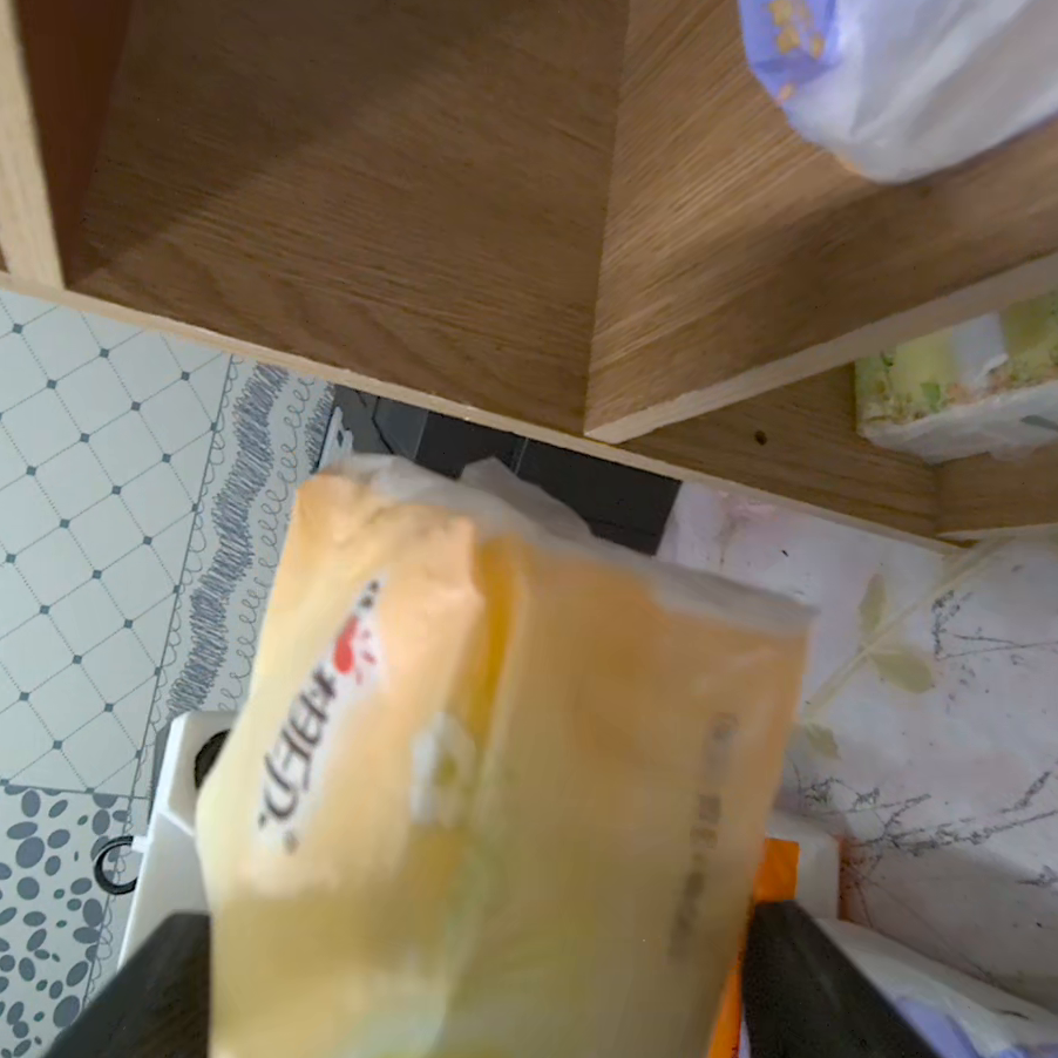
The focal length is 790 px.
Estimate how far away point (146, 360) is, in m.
0.579
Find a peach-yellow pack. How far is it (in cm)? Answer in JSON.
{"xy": [487, 795], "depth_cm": 7.5}
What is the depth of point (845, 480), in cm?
27.8
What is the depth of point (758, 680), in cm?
8.4
